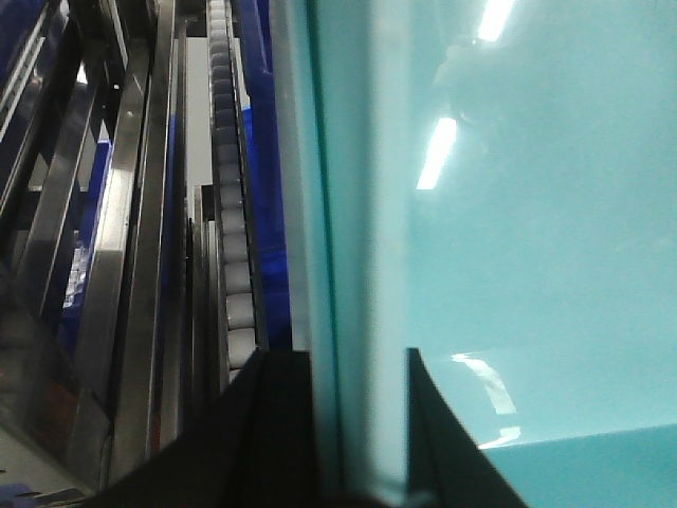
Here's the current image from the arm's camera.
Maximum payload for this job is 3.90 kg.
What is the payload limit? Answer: The payload limit is 3.90 kg.
Of the surface at (x=646, y=265) and the bin wall seen at (x=354, y=243), which sits deeper in the scene? Answer in a sentence. Answer: When the surface at (x=646, y=265) and the bin wall seen at (x=354, y=243) are compared by camera distance, the farther is the surface at (x=646, y=265).
Find the distance between the surface at (x=512, y=220) and the camera. A rough figure will do. Answer in a sentence. Answer: The surface at (x=512, y=220) has a depth from the camera of 20 centimetres.
Distance of the surface at (x=512, y=220) relative to the bin wall seen at (x=354, y=243)? A rough figure will do. Answer in a sentence. Answer: The surface at (x=512, y=220) lies at a distance from the bin wall seen at (x=354, y=243) of about 14 centimetres.
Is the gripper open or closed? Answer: It looks at least partly open, with its dark fingers apart.
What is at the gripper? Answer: The edge of a teal, plastic-looking wall is between its dark fingers.
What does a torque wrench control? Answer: How tightly a fastener is turned
Where along the depth axis is the surface at (x=496, y=241), counting from the camera? A rough figure will do. Answer in a sentence. Answer: The camera sees the surface at (x=496, y=241) at a depth of 20 centimetres.
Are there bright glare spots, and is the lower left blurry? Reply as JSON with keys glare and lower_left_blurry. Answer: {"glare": true, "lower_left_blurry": true}
